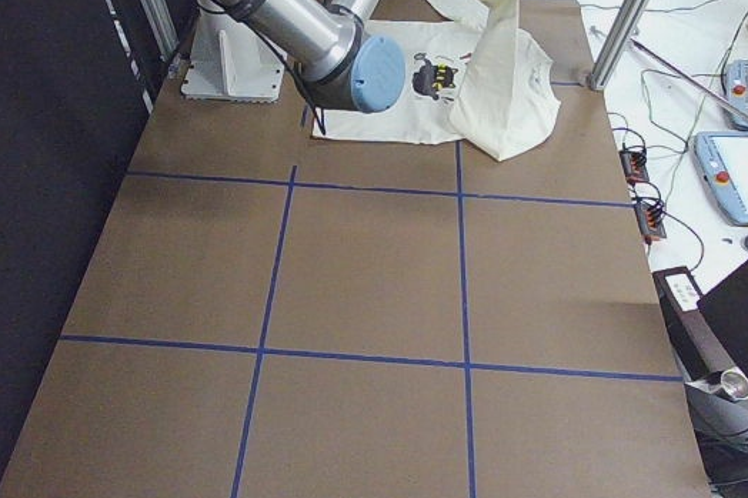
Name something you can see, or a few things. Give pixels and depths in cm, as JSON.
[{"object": "black monitor on stand", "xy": [747, 347], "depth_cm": 92.7}]
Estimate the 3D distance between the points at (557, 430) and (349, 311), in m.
0.436
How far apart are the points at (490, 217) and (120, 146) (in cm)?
92.6
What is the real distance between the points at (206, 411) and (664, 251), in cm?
108.7
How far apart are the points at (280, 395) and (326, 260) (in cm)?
29.3
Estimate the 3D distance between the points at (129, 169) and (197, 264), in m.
0.339
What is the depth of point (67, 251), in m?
1.130
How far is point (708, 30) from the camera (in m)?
1.763
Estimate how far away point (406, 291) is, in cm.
109.2
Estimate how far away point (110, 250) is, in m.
1.148
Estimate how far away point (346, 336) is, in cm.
103.6
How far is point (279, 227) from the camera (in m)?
1.184
